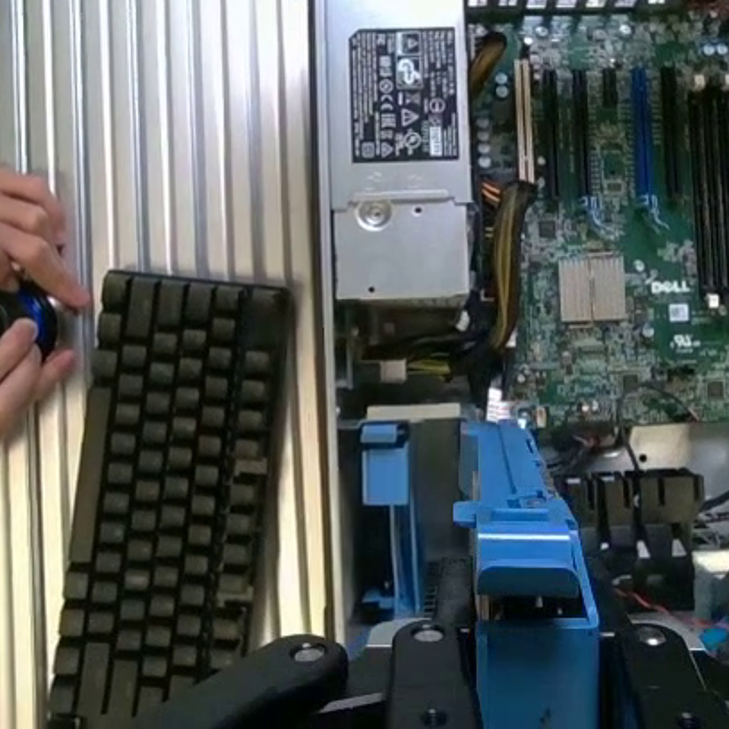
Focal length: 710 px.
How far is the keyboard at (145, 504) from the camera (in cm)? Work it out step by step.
True span: about 12.3 cm
Opposite edges: (76, 496), (263, 519)
Span in the image = sqrt((263 - 76)^2 + (519 - 496)^2) = 188 px
Depth = focal length * true span / span in the image = 710 * 12.3 / 188 = 46.5 cm
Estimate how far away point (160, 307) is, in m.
0.463
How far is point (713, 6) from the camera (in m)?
0.490
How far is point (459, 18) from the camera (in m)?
0.338
